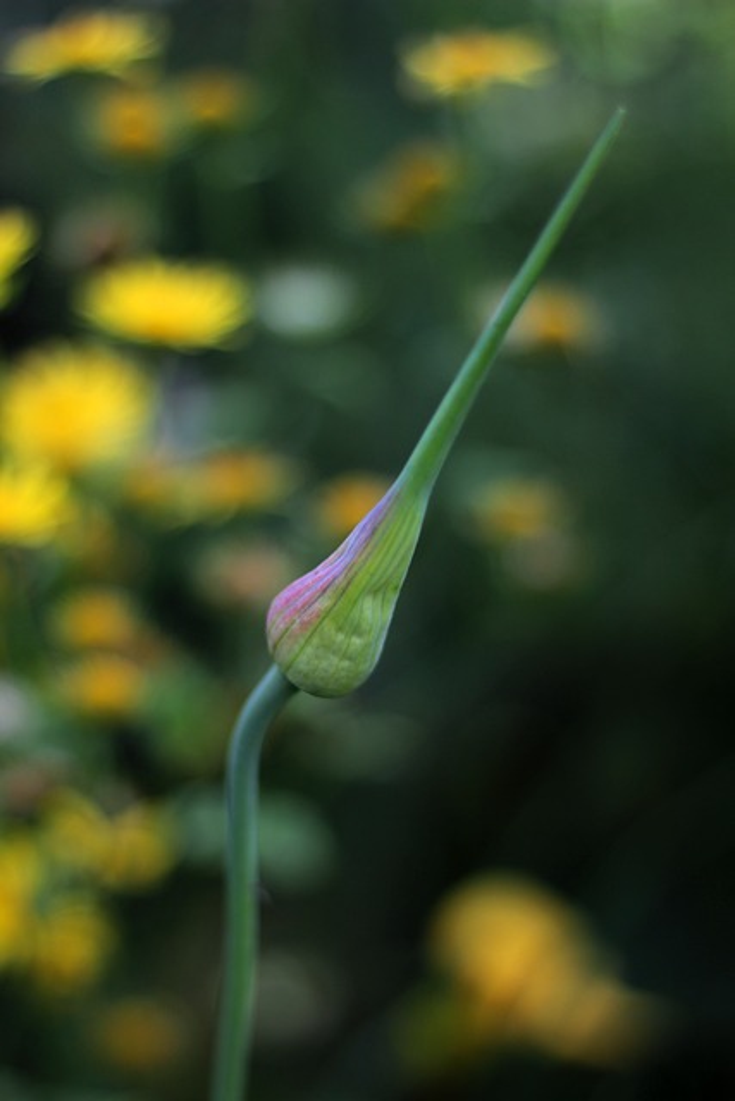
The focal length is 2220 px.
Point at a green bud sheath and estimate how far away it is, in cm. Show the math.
Location: (386, 539)
Edge pixels: (298, 683), (618, 110)
Size in the image = √((618 − 298)² + (683 − 110)²) = 656 px
True size ≈ 9.7 cm
Distance from the camera = focal length × true size / size in the image = 2220 × 9.7 / 656 = 32.8 cm
